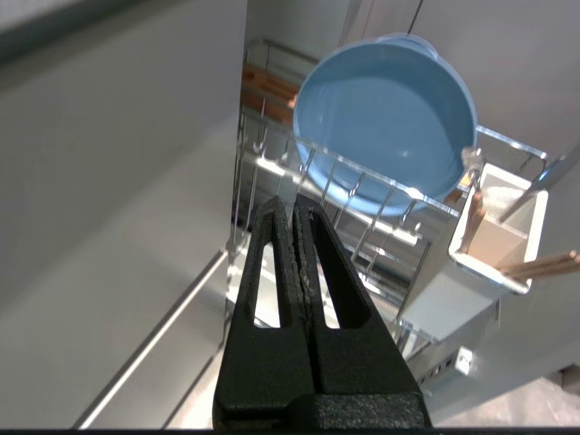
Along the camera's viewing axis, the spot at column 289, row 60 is 60 cm out.
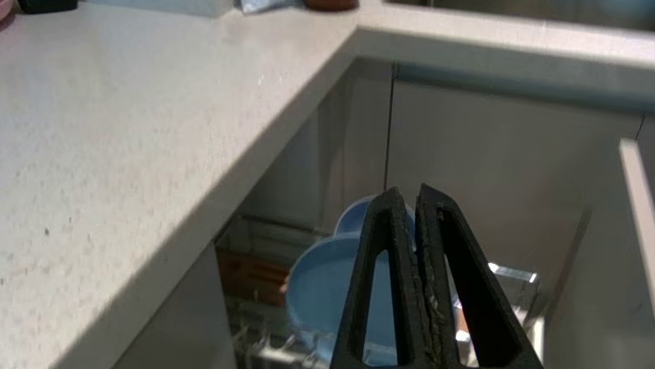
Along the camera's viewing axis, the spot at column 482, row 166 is 73 cm out.
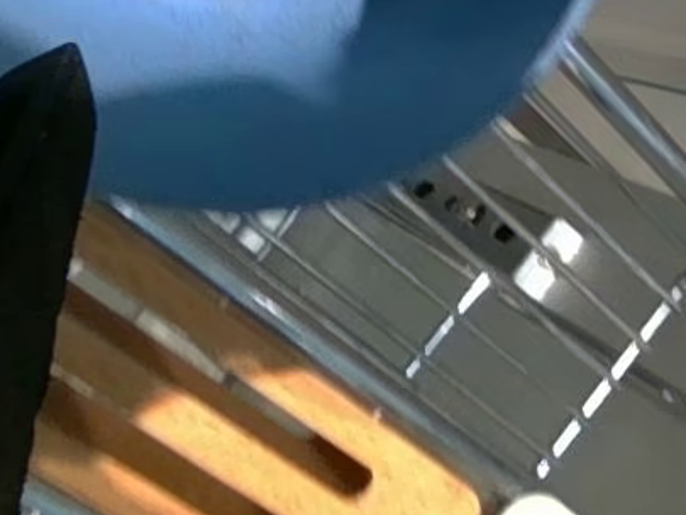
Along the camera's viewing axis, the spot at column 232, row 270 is 20 cm out.
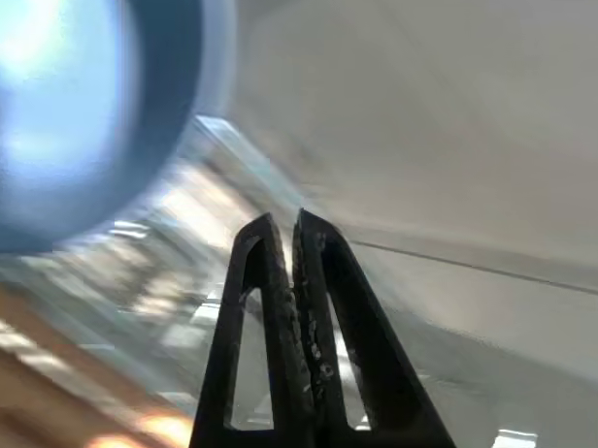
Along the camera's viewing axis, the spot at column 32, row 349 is 18 cm out.
